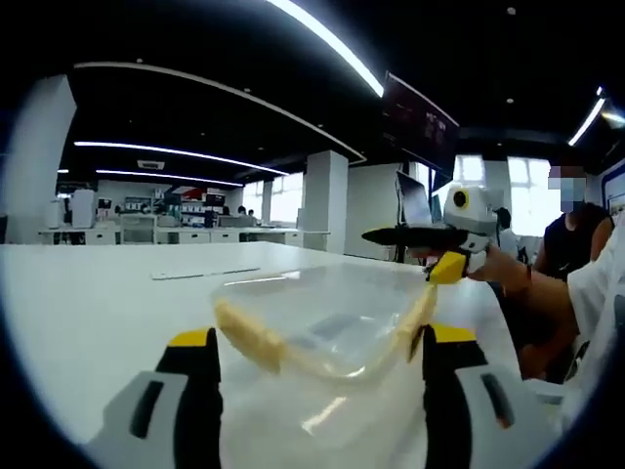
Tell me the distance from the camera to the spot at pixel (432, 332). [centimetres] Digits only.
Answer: 8.8
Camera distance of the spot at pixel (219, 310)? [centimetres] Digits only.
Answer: 10.6
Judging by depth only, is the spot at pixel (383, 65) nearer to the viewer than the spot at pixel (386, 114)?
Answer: Nope
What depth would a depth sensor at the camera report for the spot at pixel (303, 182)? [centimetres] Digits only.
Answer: 542.8
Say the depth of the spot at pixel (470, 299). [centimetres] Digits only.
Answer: 31.5
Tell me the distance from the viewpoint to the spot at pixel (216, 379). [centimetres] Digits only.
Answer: 6.3
